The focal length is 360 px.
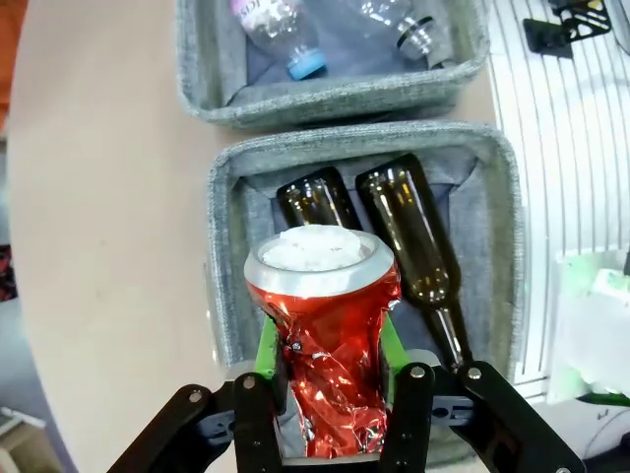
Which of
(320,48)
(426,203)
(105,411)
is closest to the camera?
(426,203)

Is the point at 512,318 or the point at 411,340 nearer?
the point at 512,318

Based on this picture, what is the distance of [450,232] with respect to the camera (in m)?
0.310

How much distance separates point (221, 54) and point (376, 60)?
5.49 inches

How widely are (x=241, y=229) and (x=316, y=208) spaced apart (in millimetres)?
74

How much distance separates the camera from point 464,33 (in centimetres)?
21.4

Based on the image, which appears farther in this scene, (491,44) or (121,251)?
(491,44)

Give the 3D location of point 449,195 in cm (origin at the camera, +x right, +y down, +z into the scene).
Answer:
(12.1, -4.2, 30.4)

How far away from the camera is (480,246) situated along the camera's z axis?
0.300 meters

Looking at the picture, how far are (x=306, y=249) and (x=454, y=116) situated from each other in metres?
0.248

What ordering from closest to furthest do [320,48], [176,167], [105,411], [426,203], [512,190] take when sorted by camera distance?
[512,190], [426,203], [320,48], [176,167], [105,411]

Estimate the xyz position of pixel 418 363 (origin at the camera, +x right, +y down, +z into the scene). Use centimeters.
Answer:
(3.4, 4.0, 10.9)

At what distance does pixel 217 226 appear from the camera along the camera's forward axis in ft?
0.827

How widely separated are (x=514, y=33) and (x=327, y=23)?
12.46 inches

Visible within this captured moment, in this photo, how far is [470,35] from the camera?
0.203 metres

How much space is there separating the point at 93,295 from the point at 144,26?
313 mm

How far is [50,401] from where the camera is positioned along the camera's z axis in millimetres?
382

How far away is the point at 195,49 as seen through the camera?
24.0cm

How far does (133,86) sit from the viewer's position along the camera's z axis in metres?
0.325

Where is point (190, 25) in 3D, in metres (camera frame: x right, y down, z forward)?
(-0.099, -0.172, 0.236)

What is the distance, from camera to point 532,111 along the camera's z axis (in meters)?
0.412

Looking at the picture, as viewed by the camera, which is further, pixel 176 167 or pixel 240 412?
pixel 176 167
